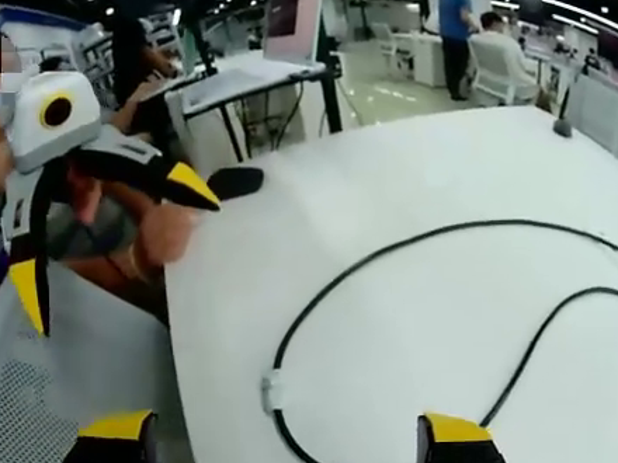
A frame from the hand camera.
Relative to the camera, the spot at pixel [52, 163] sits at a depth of 157 millimeters.
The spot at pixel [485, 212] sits 359 millimeters from the camera.
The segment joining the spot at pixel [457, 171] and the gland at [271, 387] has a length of 422 millimeters.
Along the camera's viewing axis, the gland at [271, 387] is 218 millimeters out.
